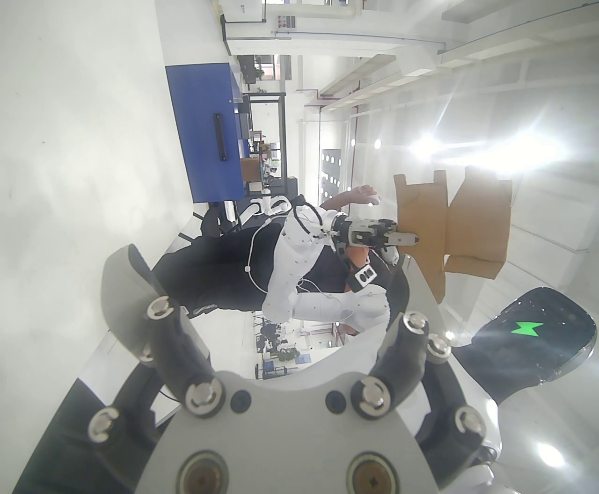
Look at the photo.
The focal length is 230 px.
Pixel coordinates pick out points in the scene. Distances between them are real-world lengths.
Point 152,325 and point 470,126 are 5877 millimeters apart.
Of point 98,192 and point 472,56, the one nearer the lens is point 98,192.
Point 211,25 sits 3885 millimeters from the camera.
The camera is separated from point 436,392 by 71 millimeters.
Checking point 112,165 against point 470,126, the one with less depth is point 112,165.
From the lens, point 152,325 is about 71 millimeters away.
